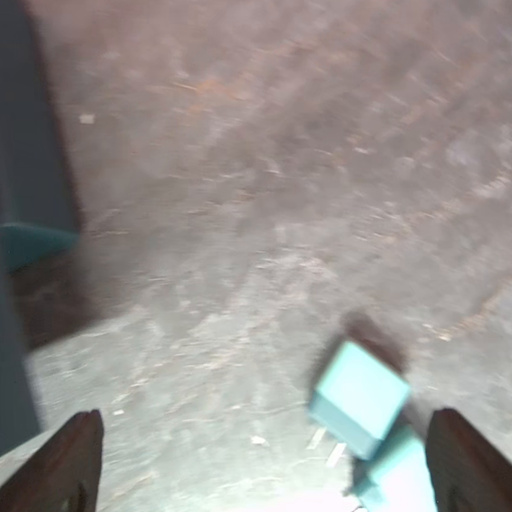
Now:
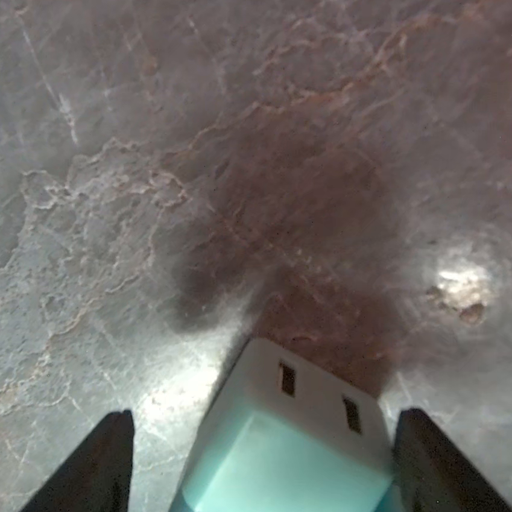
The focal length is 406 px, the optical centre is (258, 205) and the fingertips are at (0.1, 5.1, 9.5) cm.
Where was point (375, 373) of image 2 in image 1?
[401, 361]
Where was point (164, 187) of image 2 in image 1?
[315, 264]
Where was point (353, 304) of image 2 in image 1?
[392, 326]
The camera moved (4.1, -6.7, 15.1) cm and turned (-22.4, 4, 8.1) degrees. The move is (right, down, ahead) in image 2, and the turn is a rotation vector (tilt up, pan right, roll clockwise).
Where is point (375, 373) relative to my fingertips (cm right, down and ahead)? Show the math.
Same point in image 1: (401, 361)
Lens distortion: small
Without the rotation = (401, 361) rotated by (22.4, -4, -8.1) degrees = (371, 176)
Parallax in y = 176 - 373 = -197 px
Pixels from centre = 176 - 205 = -29 px
Depth = (focal length * move down - pixels from centre * move ahead) / parallax = (406 * (-6.7) - (-29) * 15.1) / (-197) = (-2720.2 - (-437.9)) / (-197) = -2282.3 / (-197) = 11.6 cm
Right of the camera: about 3.3 cm
Down from the camera: about 4.5 cm
From the fingertips = (right, down, depth) - fingertips = (3.3, 4.5, 11.6) - (0.1, 5.1, 9.5) = (3.2, -0.6, 2.1) cm
Between the fingers? no
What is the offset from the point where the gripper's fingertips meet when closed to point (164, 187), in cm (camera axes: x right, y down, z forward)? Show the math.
Same point in image 1: (315, 264)
Lens distortion: small
Without the rotation = (315, 264) rotated by (22.4, -4, -8.1) degrees = (283, 97)
Parallax in x = 283 - 164 = 119 px
Pixels from centre = 283 - 258 = 25 px
Depth = (focal length * move right - pixels from centre * move ahead) / parallax = (406 * 4.1 - 25 * 15.1) / 119 = (1664.6 - 377.5) / 119 = 1287.1 / 119 = 10.8 cm
Right of the camera = (x - centre x) * depth / focal length = (164 - 258) * 10.8 / 406 = -2.5 cm
Down from the camera = (y - centre y) * depth / focal length = (187 - 205) * 10.8 / 406 = -0.5 cm
From the fingertips = (right, down, depth) - fingertips = (-2.5, -0.5, 10.8) - (0.1, 5.1, 9.5) = (-2.6, -5.6, 1.3) cm
Between the fingers? no
